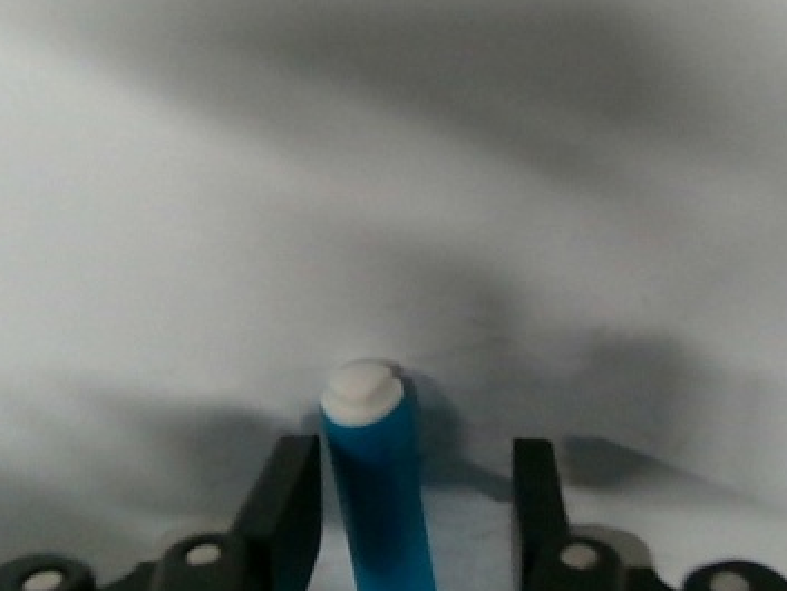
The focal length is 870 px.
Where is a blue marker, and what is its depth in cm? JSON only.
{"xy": [371, 424], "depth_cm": 15.1}
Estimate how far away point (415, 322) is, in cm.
16.1
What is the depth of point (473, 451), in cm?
16.9
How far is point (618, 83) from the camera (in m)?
0.147
